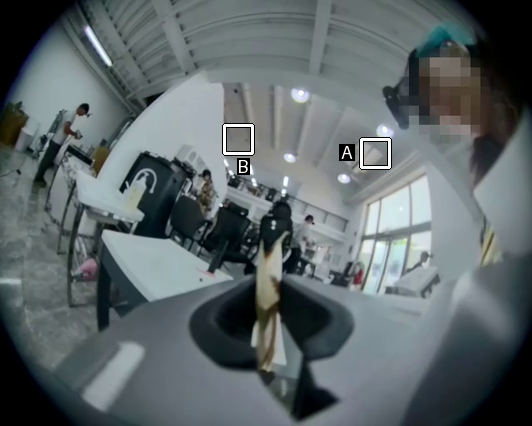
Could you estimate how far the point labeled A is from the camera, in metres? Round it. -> ~3.7 metres.
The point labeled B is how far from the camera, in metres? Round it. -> ~7.2 metres.
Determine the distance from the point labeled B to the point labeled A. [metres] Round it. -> ~7.4 metres.
